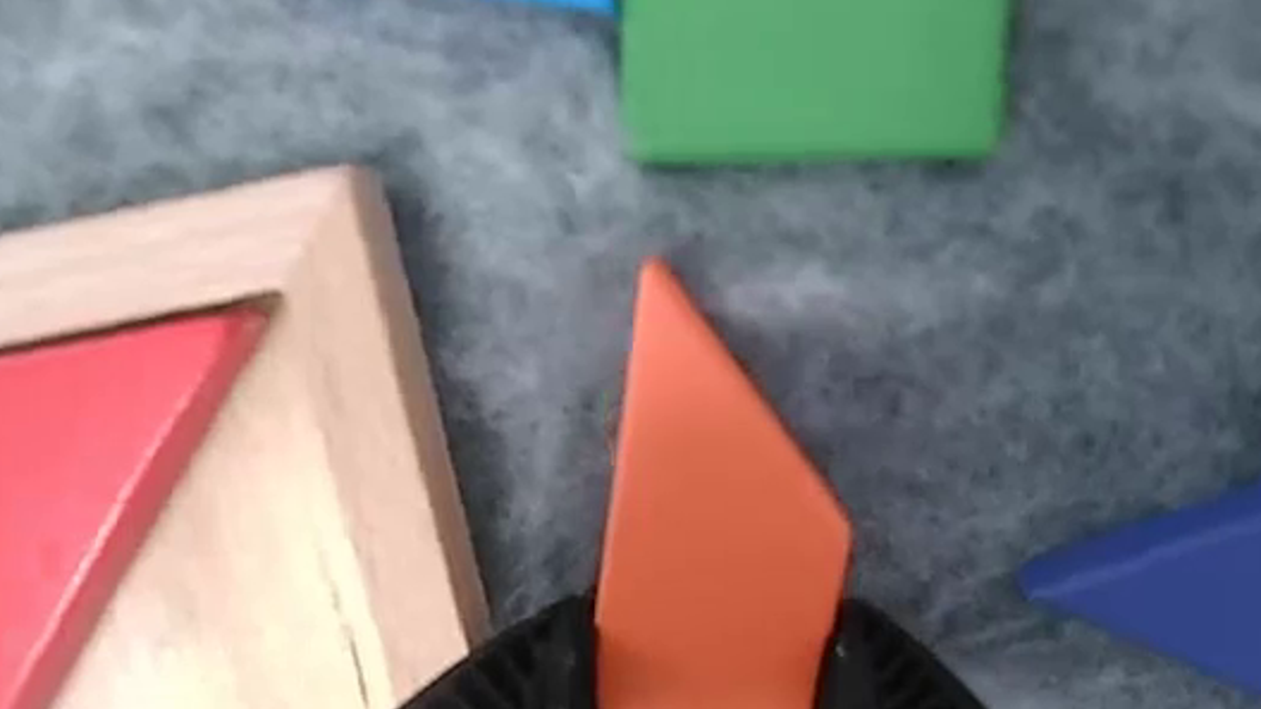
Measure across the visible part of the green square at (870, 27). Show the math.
Real span ≈ 3.5 cm
Edges: (624, 27), (1006, 27)
Span in the image = 1006 - 624 = 382 px
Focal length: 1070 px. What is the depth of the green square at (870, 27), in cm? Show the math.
Depth = focal length * real span / span in the image = 1070 * 3.5 / 382 = 9.8 cm
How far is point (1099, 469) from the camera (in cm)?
11.7
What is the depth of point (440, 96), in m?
0.11
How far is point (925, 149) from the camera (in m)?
0.10
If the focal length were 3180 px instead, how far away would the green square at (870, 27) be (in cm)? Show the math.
Depth = focal length * real span / span in the image = 3180 * 3.5 / 382 = 29.1 cm
